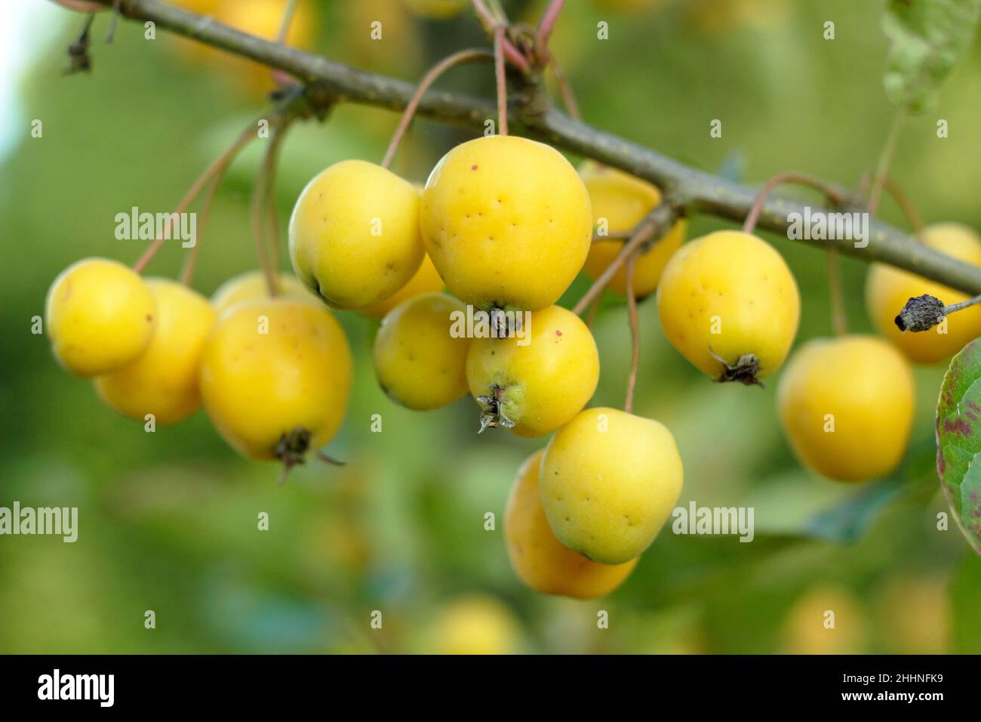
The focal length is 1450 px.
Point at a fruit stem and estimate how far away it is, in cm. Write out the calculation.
Location: (259, 217)
Endpoints: (271, 296), (273, 134)
Size in pixels = √((273 - 271)² + (296 - 134)²) = 162 px
Actual size ≈ 2.7 cm
Distance = focal length · actual size / size in pixels = 1450 · 2.7 / 162 = 24.2 cm
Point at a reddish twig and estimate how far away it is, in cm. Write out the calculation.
Location: (193, 195)
Endpoints: (134, 270), (252, 124)
Size in pixels = √((252 - 134)² + (270 - 124)²) = 188 px
Actual size ≈ 3.1 cm
Distance = focal length · actual size / size in pixels = 1450 · 3.1 / 188 = 23.9 cm
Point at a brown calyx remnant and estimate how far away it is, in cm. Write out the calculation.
Location: (298, 451)
Endpoints: (275, 448), (343, 461)
Size in pixels = √((343 - 275)² + (461 - 448)²) = 69 px
Actual size ≈ 1.1 cm
Distance = focal length · actual size / size in pixels = 1450 · 1.1 / 69 = 23.1 cm
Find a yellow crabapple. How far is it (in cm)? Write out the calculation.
Location: (506, 222)
Endpoints: (469, 141), (545, 307)
Size in pixels = √((545 - 469)² + (307 - 141)²) = 183 px
Actual size ≈ 2.5 cm
Distance = focal length · actual size / size in pixels = 1450 · 2.5 / 183 = 19.8 cm
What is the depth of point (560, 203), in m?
0.198
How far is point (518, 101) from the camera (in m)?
0.224
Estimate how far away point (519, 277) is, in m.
0.197
